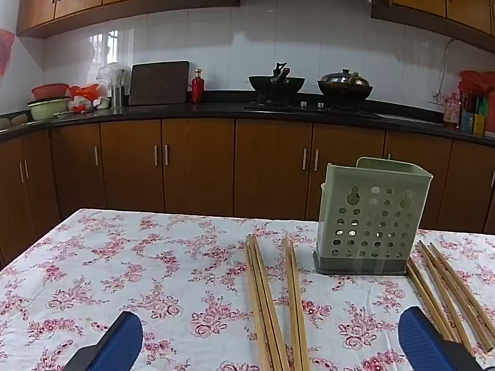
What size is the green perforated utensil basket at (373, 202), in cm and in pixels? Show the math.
Real size ≈ 15.2 cm
Opposite edges: (365, 274), (380, 158)
Size in the image = sqrt((380 - 365)^2 + (274 - 158)^2) = 117 px
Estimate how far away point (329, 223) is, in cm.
36.0
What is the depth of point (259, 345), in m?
0.263
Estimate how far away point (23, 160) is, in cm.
120.5
